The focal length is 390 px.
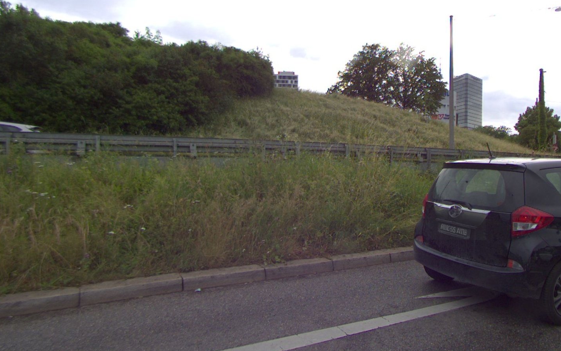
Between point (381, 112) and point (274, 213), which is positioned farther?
point (381, 112)

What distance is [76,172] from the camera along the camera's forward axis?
6.25 meters

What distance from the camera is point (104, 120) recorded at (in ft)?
73.6

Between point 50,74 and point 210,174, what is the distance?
18009 mm

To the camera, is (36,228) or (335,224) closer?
(36,228)

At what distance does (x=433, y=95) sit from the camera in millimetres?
49076

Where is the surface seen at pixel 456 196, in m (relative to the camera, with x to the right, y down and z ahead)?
(1.91, 0.22, 4.04)

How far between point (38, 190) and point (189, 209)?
2.04m

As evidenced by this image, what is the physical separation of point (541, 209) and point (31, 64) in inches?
942

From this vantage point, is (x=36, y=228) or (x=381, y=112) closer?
(x=36, y=228)

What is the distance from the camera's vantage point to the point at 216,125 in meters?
25.5

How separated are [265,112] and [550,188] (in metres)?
26.1

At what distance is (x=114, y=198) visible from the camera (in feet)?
20.4

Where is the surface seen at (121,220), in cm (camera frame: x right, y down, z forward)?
(-209, 57, 538)

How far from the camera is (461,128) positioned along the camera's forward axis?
42.3 meters

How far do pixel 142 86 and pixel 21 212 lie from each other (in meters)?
19.0

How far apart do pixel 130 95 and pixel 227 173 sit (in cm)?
1687

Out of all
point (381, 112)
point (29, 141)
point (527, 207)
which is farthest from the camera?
point (381, 112)

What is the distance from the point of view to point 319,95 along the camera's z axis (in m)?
38.5

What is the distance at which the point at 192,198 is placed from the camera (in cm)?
628

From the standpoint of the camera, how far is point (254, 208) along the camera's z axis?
5806 millimetres

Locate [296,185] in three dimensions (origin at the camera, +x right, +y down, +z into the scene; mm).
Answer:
(294, 173, 6830)

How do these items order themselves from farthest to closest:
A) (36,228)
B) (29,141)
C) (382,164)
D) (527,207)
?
(382,164) → (29,141) → (36,228) → (527,207)
